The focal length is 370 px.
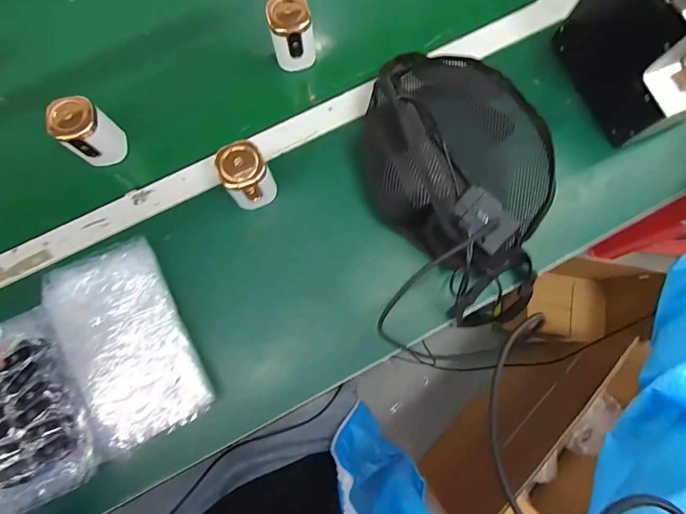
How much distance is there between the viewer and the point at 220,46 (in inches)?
25.29

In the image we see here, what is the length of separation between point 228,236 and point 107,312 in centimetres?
16.4

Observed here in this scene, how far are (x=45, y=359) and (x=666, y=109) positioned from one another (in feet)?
2.516

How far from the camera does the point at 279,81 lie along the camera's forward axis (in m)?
0.711

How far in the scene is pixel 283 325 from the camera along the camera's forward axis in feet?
1.599

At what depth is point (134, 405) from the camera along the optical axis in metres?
0.404

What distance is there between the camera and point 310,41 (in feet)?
1.624

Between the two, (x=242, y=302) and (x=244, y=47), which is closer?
(x=242, y=302)

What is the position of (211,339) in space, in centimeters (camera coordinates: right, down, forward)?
(-15.7, 9.9, 44.0)

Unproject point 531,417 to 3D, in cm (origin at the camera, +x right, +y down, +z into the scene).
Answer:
(42.7, 36.4, 83.3)

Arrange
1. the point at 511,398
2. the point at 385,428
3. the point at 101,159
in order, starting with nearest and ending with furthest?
the point at 101,159 → the point at 511,398 → the point at 385,428

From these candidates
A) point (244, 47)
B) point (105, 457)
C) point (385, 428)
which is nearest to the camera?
point (105, 457)

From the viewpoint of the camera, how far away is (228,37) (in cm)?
63.9

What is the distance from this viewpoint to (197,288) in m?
0.437

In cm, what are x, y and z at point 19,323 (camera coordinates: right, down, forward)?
(-38.8, 8.0, 44.1)

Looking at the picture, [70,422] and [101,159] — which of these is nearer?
[70,422]

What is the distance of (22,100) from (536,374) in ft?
3.847

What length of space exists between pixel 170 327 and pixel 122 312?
0.063 meters

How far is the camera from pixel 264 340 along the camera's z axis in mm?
478

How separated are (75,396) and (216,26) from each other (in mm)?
594

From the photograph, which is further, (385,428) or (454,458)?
(385,428)

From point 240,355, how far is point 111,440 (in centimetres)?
15.6

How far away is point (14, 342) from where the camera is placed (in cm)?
43.4
